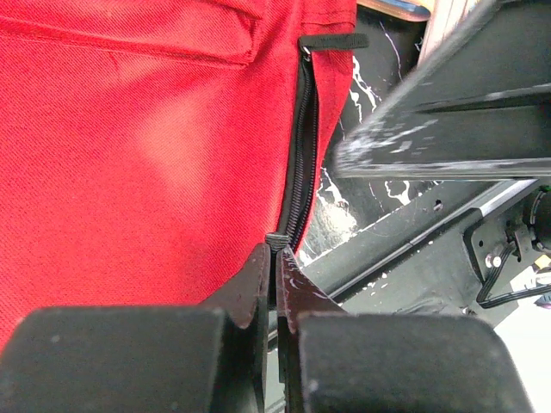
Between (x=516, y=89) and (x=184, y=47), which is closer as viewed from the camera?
(x=516, y=89)

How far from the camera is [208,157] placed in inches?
7.70

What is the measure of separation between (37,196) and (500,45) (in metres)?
0.22

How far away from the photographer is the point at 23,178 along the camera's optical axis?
0.17 metres

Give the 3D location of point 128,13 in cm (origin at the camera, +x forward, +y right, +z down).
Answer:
(16.9, -7.5, -10.0)

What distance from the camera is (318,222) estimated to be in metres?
0.26

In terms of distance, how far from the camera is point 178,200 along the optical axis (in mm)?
191

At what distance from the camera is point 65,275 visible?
173 mm

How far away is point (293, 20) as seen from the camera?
0.649 ft

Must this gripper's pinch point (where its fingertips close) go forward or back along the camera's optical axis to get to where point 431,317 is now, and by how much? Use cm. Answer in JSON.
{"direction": "back", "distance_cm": 11.5}

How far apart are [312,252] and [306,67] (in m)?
0.13

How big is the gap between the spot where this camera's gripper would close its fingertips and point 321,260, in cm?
13.4

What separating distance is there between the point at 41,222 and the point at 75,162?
3.5 cm

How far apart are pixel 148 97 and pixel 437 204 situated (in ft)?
0.90

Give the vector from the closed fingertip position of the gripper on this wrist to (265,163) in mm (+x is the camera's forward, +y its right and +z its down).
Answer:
(50, -5, -47)

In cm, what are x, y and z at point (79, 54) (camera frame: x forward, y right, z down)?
(17.0, -10.1, -7.9)

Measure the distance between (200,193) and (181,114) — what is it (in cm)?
4.6

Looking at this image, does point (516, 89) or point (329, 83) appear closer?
point (516, 89)

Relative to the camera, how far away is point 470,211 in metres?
0.32

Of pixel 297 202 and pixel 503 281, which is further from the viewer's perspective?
pixel 503 281

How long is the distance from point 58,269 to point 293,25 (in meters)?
0.19

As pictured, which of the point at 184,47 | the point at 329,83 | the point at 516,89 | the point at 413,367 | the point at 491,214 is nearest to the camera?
the point at 413,367

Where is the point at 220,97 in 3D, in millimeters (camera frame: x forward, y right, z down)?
(196, -33, -65)

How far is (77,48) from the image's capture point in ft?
0.55

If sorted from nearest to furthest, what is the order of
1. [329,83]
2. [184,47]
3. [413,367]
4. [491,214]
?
[413,367], [184,47], [329,83], [491,214]

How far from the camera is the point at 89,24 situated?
0.17 m

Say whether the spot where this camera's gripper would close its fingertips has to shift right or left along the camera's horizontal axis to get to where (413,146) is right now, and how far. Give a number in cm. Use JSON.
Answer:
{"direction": "right", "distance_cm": 6.5}
